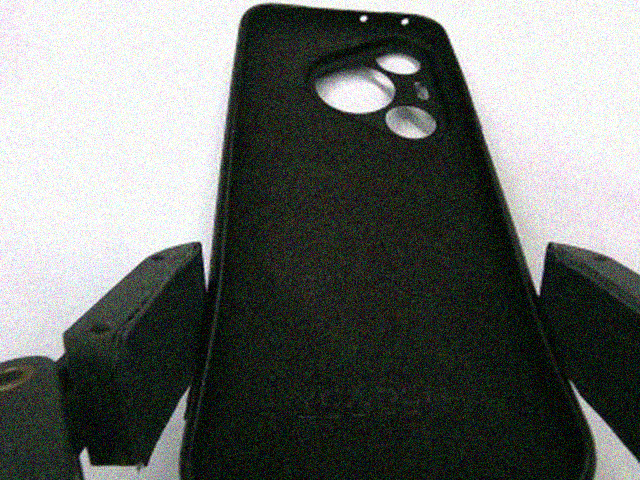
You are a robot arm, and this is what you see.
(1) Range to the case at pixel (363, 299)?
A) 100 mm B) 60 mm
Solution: A) 100 mm
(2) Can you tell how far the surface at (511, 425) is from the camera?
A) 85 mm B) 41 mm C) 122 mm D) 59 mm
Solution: A) 85 mm
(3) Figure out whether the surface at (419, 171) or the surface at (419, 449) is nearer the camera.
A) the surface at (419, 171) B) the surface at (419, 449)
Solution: B) the surface at (419, 449)
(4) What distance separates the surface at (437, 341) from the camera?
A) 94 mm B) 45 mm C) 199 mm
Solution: A) 94 mm
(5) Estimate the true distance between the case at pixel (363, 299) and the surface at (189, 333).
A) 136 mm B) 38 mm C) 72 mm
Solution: B) 38 mm
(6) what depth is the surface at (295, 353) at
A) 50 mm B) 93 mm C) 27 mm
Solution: B) 93 mm
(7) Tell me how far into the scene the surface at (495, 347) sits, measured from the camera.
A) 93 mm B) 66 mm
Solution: A) 93 mm
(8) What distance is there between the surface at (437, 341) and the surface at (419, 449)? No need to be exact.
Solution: 22 mm
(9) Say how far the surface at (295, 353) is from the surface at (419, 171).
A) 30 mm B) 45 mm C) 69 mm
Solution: C) 69 mm
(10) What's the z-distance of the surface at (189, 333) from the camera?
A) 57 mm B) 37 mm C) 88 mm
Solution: C) 88 mm
